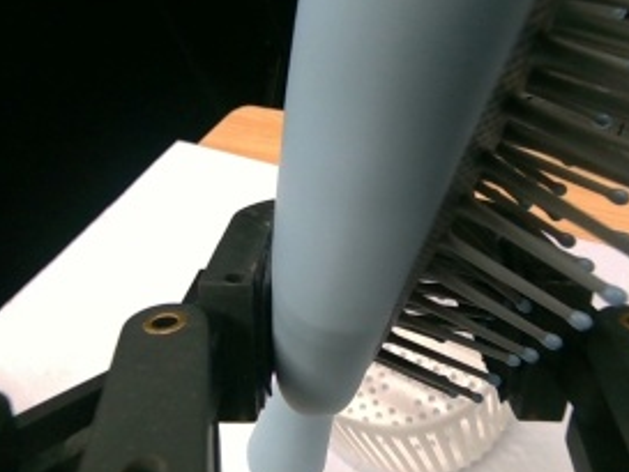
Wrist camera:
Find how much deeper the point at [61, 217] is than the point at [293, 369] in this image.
It's 106.2cm farther away.
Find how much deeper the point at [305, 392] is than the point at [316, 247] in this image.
It's 2.2cm farther away.
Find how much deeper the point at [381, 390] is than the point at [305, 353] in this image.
It's 22.8cm farther away.
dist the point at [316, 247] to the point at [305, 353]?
Straight line: 2.2cm.
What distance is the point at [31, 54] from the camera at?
About 100.3cm.
